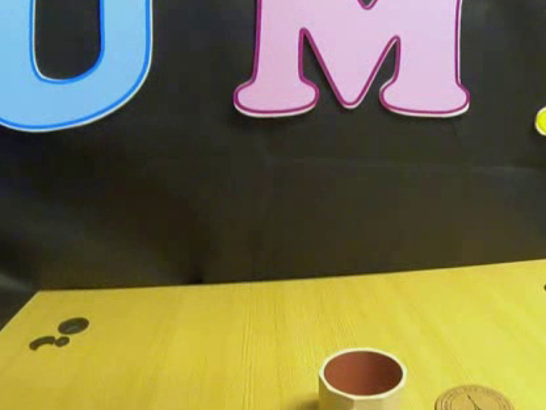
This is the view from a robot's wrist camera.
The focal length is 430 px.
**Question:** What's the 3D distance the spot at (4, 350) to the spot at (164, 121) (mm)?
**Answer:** The estimated distance from the spot at (164, 121) to the spot at (4, 350) is 446 mm.

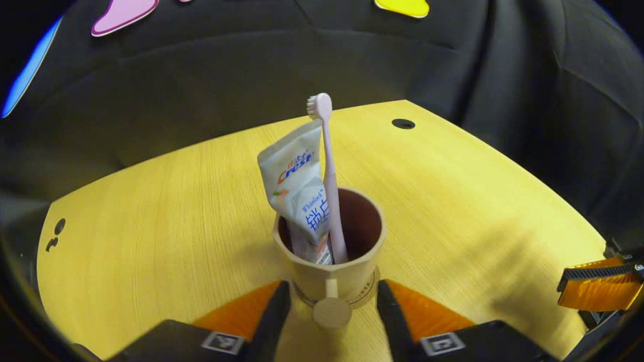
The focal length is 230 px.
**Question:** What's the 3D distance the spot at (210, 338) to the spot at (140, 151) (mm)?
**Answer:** The estimated distance from the spot at (140, 151) to the spot at (210, 338) is 454 mm.

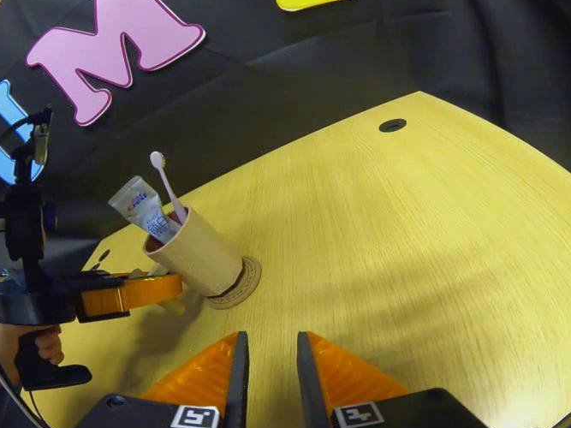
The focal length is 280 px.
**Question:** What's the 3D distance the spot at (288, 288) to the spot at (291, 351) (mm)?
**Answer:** The estimated distance from the spot at (291, 351) to the spot at (288, 288) is 84 mm.

